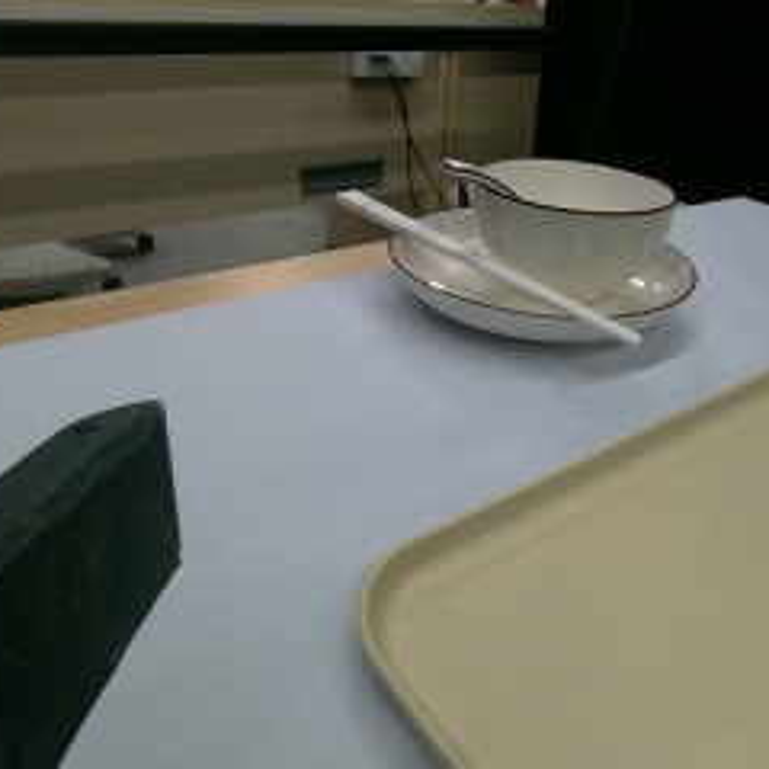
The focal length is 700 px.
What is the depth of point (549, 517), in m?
0.249
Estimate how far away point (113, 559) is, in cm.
7.5
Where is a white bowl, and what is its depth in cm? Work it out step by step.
Position in the image: (584, 229)
Endpoints: (473, 198), (657, 250)
Size in the image = √((657 − 473)² + (250 − 198)²) = 191 px
Real size ≈ 10.3 cm
Distance from the camera = focal length × real size ÷ size in the image = 700 × 10.3 ÷ 191 = 37.7 cm
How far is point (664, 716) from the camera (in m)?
0.184
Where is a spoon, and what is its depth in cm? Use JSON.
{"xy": [463, 168], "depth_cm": 35.3}
